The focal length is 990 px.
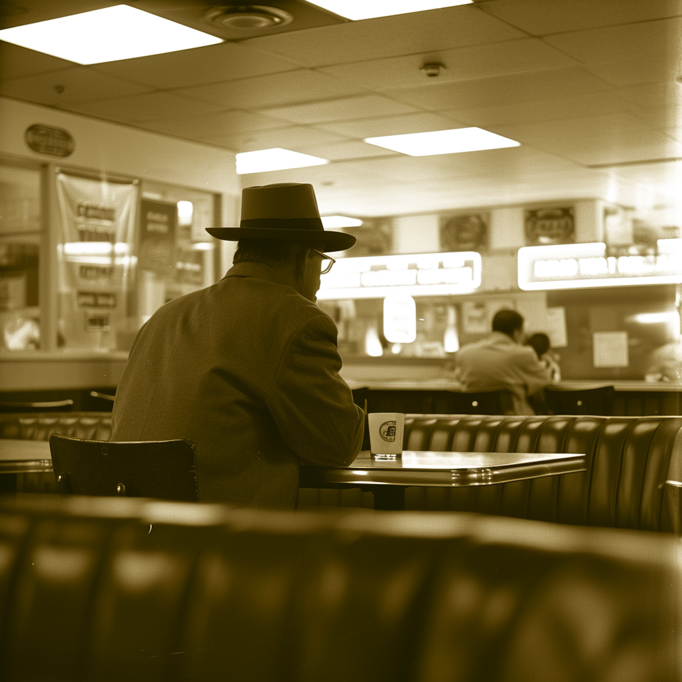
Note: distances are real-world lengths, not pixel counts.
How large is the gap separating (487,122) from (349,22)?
2.35m

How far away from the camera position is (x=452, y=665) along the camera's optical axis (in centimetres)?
82

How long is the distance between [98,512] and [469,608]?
1.59 feet

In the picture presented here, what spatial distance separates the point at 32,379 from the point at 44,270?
74 cm

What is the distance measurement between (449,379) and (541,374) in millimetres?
3837

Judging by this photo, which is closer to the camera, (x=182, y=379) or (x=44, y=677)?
(x=44, y=677)

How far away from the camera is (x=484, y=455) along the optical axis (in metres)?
2.62

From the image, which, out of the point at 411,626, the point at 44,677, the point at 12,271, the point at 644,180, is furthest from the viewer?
the point at 644,180

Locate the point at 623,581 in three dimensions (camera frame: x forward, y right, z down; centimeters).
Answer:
(79, 22, 19)

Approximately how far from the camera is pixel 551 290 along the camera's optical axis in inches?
405

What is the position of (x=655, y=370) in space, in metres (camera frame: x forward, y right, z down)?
(9.56, 3.04, 0.29)

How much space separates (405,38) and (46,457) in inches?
129

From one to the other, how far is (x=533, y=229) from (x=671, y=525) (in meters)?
7.67

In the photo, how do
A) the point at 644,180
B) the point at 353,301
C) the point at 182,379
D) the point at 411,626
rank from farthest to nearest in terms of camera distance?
the point at 353,301 > the point at 644,180 > the point at 182,379 > the point at 411,626

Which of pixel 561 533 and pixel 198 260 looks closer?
pixel 561 533

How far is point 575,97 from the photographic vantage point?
20.3ft

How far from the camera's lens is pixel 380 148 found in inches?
304

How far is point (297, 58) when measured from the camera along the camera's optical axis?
17.6 feet

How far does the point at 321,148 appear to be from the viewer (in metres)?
7.75

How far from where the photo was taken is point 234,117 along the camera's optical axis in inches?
264

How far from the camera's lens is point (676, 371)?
5.53 meters

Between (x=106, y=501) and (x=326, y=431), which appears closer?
(x=106, y=501)

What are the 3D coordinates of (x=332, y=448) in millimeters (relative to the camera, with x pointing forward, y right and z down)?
(2240, -19, 243)
